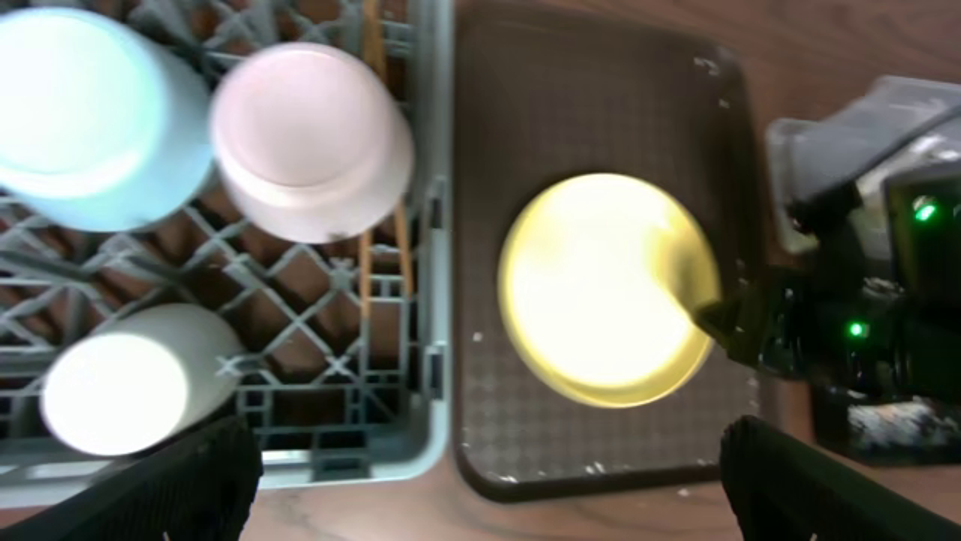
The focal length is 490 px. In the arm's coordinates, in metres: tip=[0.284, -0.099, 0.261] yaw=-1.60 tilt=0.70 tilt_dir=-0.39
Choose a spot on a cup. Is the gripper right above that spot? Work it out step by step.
Cup: at (135, 383)
Where the gripper would land: (375, 386)
Gap right in the image ≈ -0.116 m
Gap up in the image ≈ 0.004 m
Image right, in the arm's axes = (cos(yaw), sin(yaw)) = (cos(-1.60), sin(-1.60)) = (-0.029, -1.000)
Image up, in the arm's axes = (-sin(yaw), cos(yaw)) = (1.000, -0.029)
Move = gap right * image right + gap up * image up = -0.116 * (-0.029, -1.000) + 0.004 * (1.000, -0.029) = (0.007, 0.116) m
Target = tip + move = (0.284, -0.099) + (0.007, 0.116) = (0.291, 0.017) m
Distance to move = sqrt(0.007^2 + 0.116^2) = 0.116 m
Lined up (within 0.02 m)? 0.116 >= 0.02, so no
